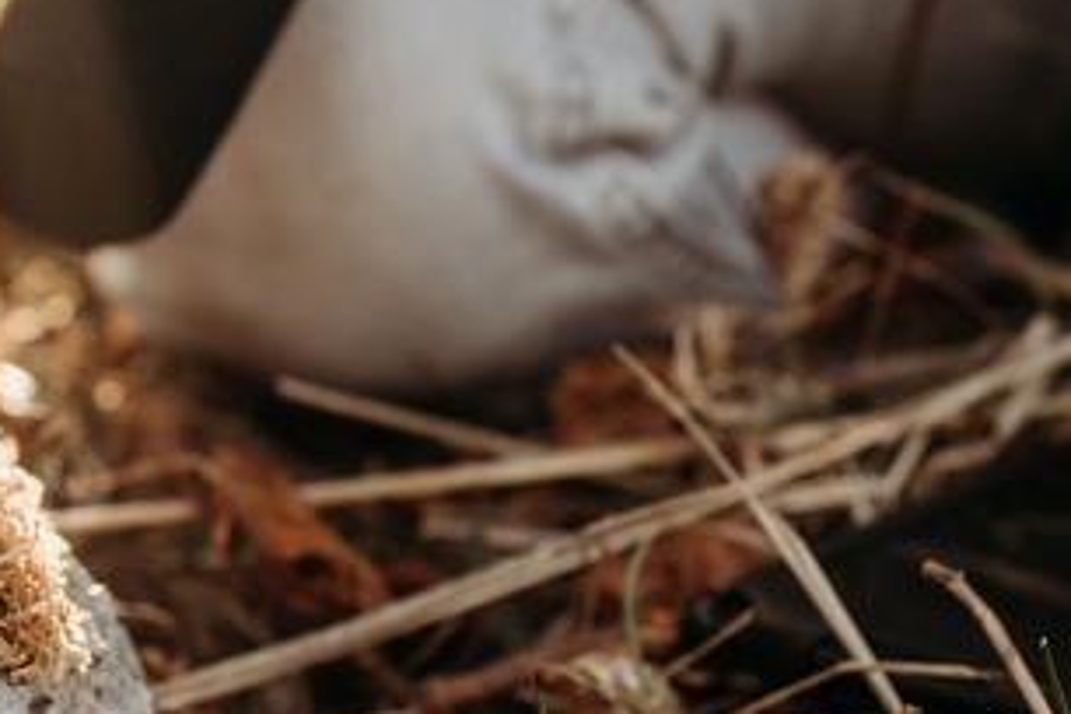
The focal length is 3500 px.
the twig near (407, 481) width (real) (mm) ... 5
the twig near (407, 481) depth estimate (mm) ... 780
